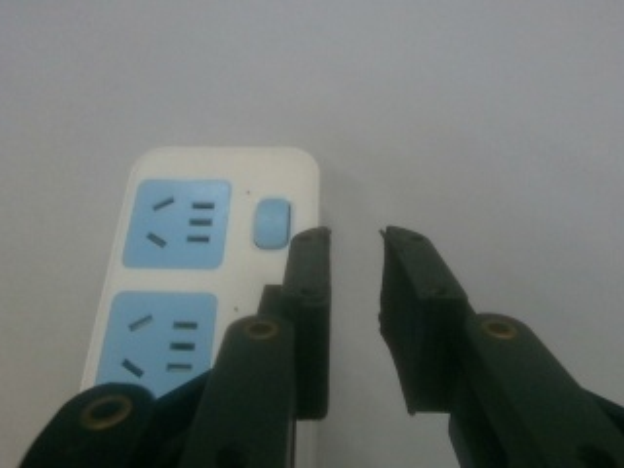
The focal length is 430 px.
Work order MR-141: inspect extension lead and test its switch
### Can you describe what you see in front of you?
A white power strip with light blue socket panels and a blue switch lies on a plain pale grey surface. My two dark gripper fingers reach in from the bottom, and the left one covers part of the strip.

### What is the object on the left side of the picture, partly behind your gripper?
It is a power strip with sockets and a switch.

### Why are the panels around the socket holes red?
They're light blue, not red.

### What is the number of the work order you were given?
MR-141

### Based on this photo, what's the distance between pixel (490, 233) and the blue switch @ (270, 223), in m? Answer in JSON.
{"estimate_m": 0.096}

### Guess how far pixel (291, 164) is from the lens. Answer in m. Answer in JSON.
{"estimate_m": 0.151}

